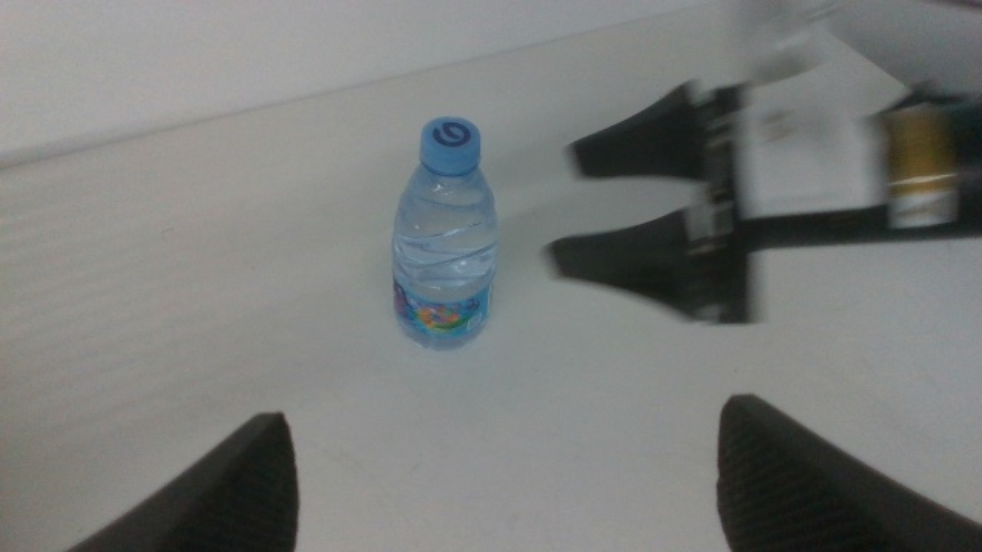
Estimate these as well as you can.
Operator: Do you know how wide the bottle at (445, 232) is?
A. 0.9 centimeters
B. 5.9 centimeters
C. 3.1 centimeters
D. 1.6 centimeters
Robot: B.
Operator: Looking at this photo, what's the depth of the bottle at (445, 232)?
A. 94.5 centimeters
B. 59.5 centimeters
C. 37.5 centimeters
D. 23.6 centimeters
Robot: C.
